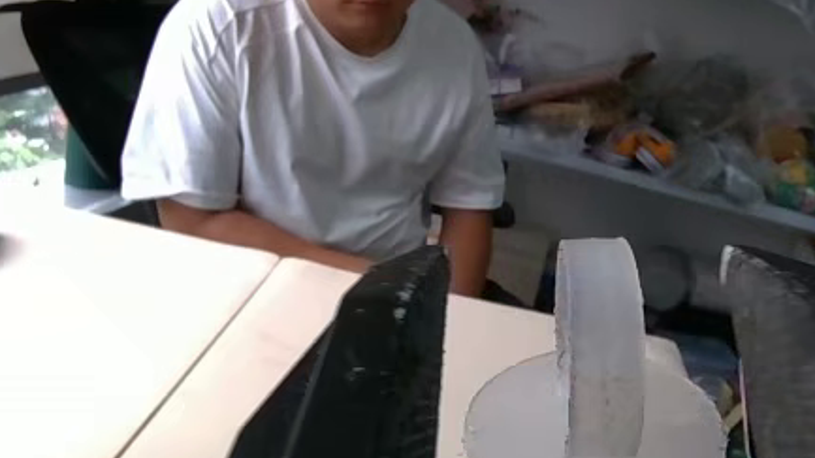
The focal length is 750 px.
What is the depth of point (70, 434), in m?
0.408
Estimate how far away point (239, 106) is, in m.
0.895
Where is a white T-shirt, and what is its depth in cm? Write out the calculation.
Position in the image: (334, 144)
Opposite edges: (148, 65), (498, 150)
Span in pixels = √((498 − 148)² + (150 − 65)²) = 360 px
Actual span ≈ 46.4 cm
Depth = focal length × actual span ÷ span in pixels = 750 × 46.4 ÷ 360 = 96.7 cm
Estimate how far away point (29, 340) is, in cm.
47.4
